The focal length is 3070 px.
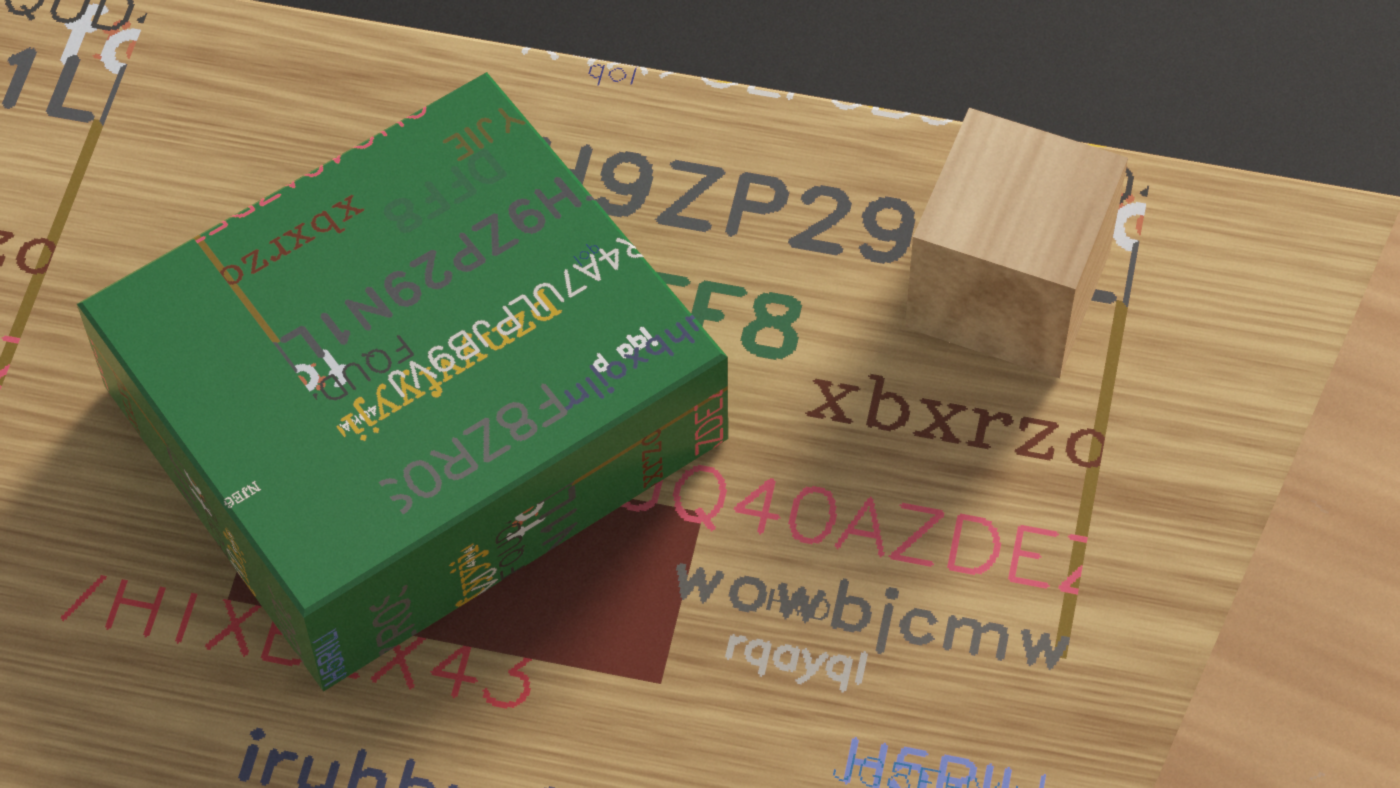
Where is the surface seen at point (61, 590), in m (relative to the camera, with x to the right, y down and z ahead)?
(-0.107, 0.033, 0.513)

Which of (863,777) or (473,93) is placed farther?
(473,93)

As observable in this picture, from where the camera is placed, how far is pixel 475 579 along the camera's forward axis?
506 mm

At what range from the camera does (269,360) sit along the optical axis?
502 mm

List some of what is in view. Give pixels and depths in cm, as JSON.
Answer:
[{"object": "box", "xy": [408, 375], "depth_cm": 50.0}]

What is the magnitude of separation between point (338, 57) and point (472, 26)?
110.2 cm

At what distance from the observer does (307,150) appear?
0.558 meters

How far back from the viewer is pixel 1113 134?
1.620 metres

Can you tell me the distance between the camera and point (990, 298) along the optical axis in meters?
0.520

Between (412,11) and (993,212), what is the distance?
3.879 feet

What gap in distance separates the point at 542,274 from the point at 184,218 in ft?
0.258

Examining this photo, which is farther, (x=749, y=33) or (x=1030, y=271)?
(x=749, y=33)

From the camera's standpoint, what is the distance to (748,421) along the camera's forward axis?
1.733 feet

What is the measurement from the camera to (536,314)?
1.661 ft

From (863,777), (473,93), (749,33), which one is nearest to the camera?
(863,777)

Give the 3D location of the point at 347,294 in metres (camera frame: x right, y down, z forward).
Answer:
(-0.058, -0.016, 0.508)

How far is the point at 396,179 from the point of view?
0.520 metres

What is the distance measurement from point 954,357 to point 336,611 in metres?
0.120
